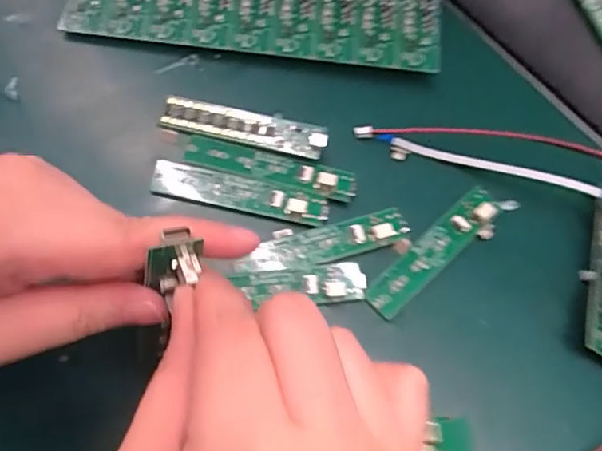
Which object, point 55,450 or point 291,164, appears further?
point 291,164

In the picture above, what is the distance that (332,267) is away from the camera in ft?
0.86

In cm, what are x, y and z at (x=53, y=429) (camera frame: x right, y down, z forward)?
(-10.3, 8.5, 23.1)

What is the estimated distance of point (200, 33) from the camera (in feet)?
1.02

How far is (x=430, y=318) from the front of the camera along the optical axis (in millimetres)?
257

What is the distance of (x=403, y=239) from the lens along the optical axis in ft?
0.89

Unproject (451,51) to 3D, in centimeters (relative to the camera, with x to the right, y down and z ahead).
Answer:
(8.0, -9.1, 30.6)

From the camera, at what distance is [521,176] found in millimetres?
281

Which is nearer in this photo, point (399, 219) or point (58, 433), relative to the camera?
point (58, 433)

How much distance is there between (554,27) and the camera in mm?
325

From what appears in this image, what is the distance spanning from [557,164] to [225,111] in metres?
0.17

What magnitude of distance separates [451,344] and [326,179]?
97 mm

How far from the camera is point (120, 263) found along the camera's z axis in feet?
0.57

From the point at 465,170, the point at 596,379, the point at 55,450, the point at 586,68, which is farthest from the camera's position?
the point at 586,68

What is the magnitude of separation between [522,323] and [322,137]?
131 millimetres

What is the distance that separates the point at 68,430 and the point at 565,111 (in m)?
0.29

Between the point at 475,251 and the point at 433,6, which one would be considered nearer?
the point at 475,251

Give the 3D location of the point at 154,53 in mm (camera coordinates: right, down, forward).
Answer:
(-78, -90, 311)

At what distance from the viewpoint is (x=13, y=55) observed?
31.0 cm

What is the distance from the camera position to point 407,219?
27.8 centimetres

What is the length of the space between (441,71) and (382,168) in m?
0.06

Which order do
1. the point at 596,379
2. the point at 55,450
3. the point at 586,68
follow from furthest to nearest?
1. the point at 586,68
2. the point at 596,379
3. the point at 55,450

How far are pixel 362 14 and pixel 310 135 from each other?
0.259 feet
